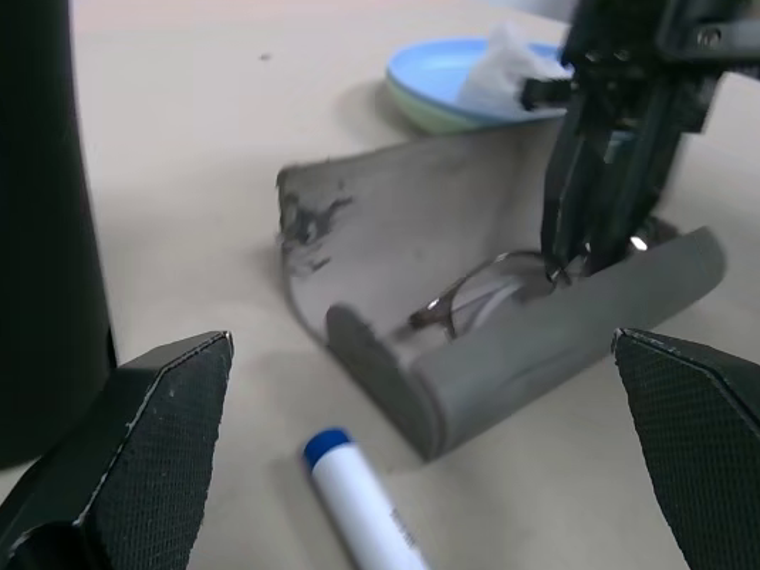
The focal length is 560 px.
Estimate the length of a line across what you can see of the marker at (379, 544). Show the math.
Actual span ≈ 1.4 cm
Edge pixels: (355, 559), (406, 529)
Span in the image = √((406 − 355)² + (559 − 529)²) = 59 px
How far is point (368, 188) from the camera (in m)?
0.210
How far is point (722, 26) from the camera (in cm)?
16.5
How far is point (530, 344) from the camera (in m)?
0.166
